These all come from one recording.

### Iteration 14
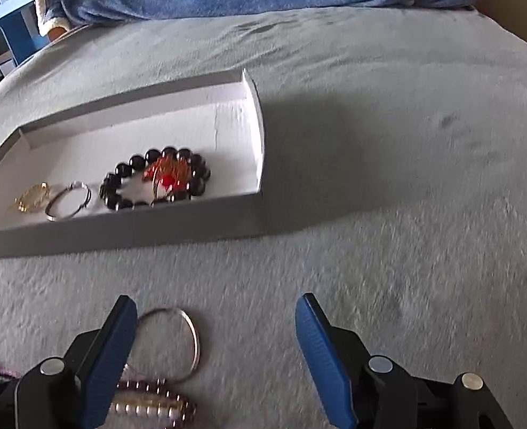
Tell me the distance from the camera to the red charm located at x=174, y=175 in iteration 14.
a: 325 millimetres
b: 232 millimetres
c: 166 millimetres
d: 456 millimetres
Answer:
b
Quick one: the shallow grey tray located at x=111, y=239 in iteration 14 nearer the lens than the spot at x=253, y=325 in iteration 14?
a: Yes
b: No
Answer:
b

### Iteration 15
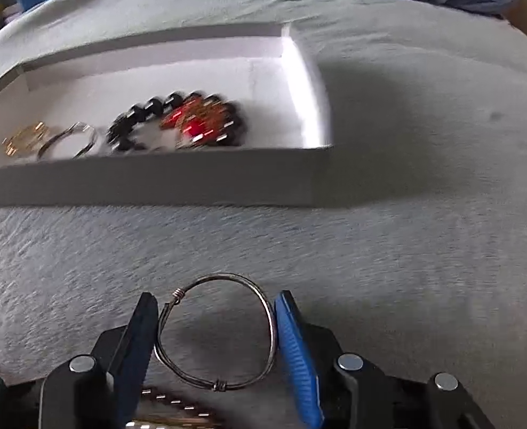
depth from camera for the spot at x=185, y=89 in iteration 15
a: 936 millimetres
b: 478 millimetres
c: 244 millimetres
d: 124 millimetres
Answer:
c

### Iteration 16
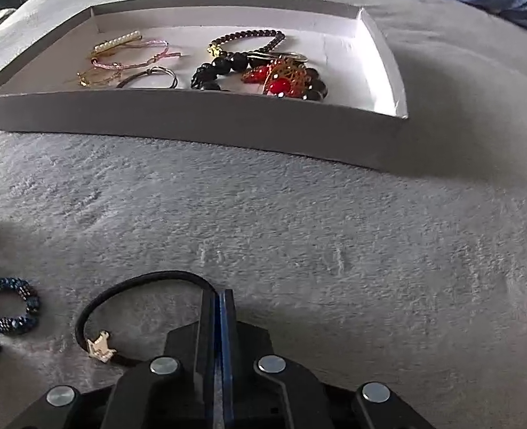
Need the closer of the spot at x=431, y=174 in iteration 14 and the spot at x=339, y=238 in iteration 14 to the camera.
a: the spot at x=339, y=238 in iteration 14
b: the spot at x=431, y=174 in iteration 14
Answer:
a
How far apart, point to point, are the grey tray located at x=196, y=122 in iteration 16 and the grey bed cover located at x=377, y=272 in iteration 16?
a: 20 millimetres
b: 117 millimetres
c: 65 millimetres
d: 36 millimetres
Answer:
b
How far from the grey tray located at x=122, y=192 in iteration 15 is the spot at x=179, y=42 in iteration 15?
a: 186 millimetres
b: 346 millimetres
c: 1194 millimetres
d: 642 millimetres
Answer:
a
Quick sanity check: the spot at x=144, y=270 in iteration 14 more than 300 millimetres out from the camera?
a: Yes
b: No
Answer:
b
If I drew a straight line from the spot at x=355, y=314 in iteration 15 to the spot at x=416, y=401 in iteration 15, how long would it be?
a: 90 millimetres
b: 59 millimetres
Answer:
b
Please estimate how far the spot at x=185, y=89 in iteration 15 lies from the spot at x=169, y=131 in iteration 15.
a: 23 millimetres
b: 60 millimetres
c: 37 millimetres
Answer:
b
